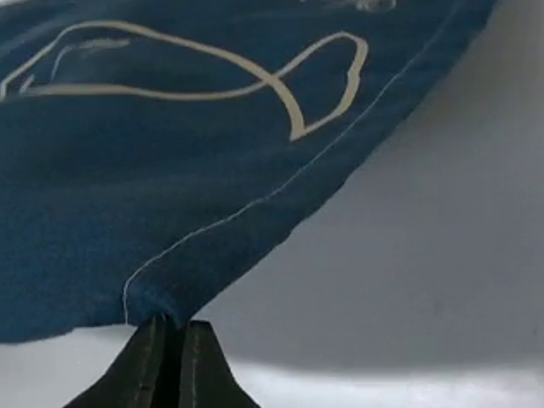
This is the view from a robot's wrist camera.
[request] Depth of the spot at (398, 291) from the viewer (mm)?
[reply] about 361 millimetres
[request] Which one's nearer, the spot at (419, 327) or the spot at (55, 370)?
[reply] the spot at (419, 327)
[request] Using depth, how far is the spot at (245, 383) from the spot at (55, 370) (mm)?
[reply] about 162 millimetres
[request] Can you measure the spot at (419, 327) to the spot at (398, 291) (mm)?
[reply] about 22 millimetres
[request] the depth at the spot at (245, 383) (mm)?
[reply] about 394 millimetres
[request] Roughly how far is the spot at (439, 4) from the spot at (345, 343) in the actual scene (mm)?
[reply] about 183 millimetres
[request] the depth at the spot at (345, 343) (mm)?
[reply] about 369 millimetres
